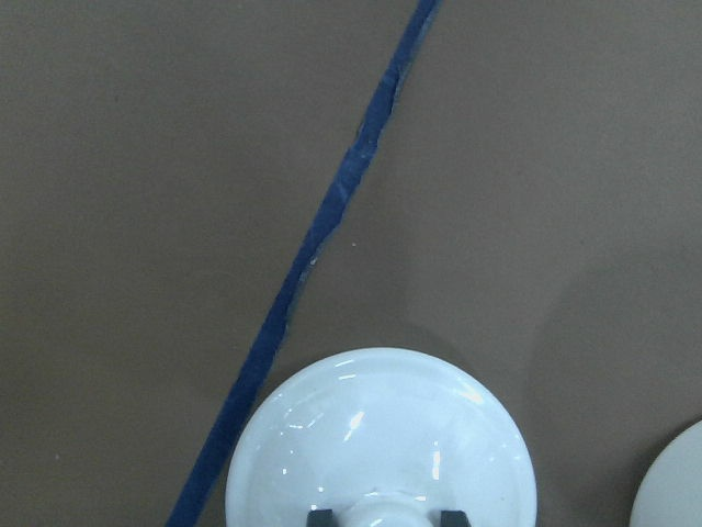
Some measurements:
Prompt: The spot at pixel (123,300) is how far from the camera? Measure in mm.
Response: It's about 186 millimetres away.

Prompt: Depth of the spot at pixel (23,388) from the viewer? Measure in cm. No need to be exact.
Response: Depth: 19 centimetres.

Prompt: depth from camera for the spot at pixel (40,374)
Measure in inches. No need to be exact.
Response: Looks like 7 inches.

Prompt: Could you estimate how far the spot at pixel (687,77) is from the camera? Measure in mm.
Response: It's 192 millimetres away.

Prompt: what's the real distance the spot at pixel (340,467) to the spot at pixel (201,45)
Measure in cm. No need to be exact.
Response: ~16 centimetres

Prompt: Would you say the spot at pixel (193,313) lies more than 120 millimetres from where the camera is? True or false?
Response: true

